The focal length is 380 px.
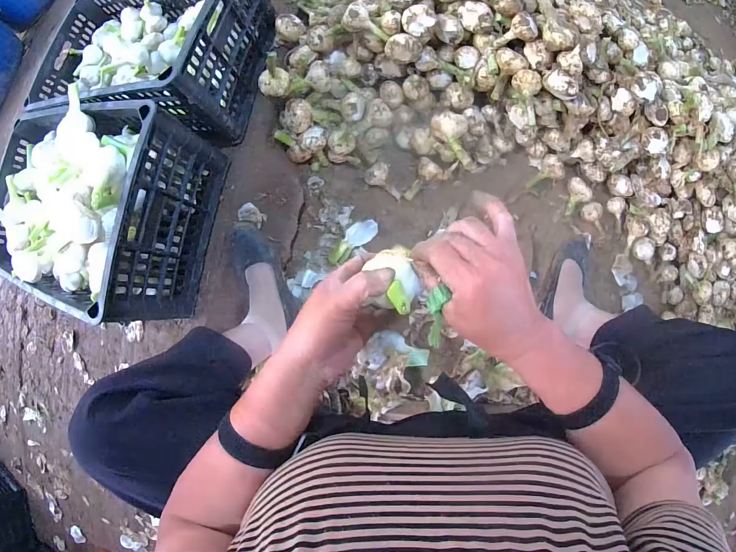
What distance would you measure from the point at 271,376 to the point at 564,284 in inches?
21.25

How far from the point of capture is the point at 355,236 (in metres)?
0.679

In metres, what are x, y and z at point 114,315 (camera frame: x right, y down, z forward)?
(-0.323, 0.051, 0.398)

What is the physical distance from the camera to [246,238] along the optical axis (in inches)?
23.62

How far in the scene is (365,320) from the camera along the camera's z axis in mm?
339

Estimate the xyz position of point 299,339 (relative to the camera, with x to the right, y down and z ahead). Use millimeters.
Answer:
(-55, 51, 295)

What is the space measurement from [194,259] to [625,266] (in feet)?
2.771

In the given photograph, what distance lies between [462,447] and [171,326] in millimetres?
544

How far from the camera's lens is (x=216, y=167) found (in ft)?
1.905

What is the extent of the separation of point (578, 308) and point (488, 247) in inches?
15.79

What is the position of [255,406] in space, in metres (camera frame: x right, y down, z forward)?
(-0.090, 0.106, 0.282)

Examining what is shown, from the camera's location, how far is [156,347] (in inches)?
23.62

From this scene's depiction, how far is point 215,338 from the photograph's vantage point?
458 millimetres

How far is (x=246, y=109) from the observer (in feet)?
1.944

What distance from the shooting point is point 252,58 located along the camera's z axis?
22.57 inches

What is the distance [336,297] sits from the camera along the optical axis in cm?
29.6

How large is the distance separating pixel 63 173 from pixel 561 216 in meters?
0.862
